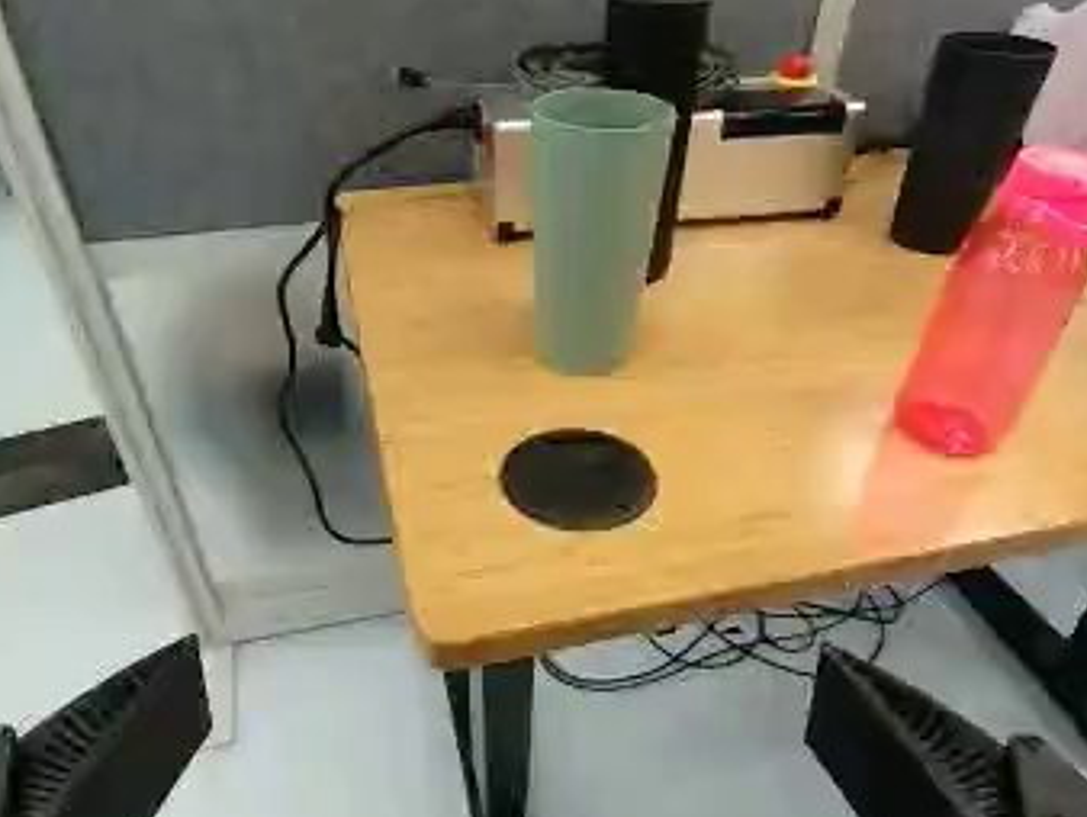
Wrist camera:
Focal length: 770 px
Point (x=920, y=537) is 0.0 centimetres above the tabletop.
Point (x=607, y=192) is 13.3 centimetres above the tabletop.
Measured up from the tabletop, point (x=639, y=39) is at 18.1 centimetres.
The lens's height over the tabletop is 30.2 centimetres.
